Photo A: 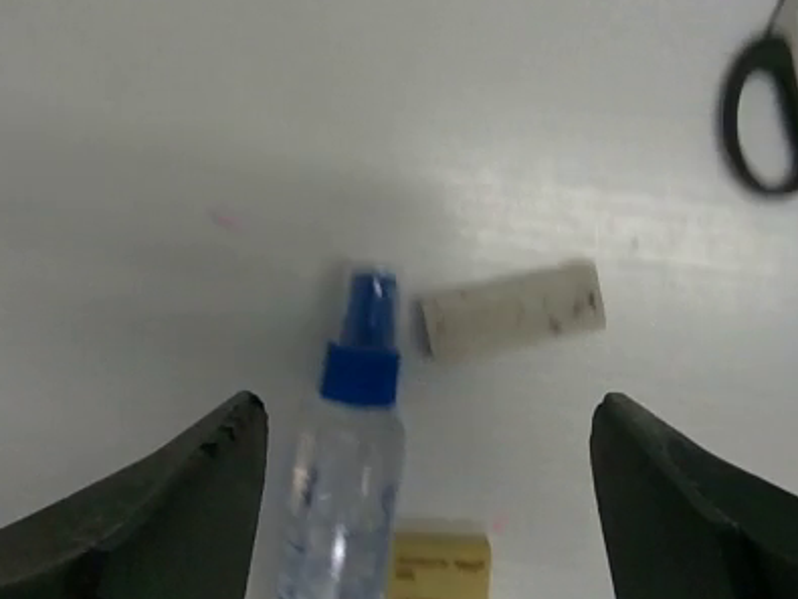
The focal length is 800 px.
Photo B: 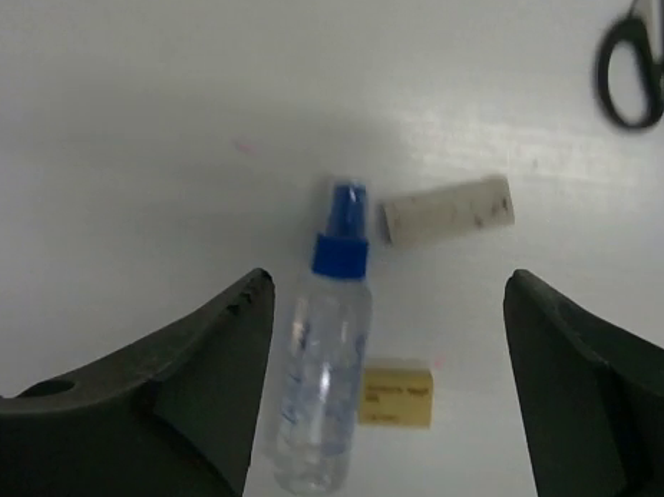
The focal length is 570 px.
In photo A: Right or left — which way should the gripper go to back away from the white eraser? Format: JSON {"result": "left"}
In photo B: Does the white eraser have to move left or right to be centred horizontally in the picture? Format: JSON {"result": "left"}
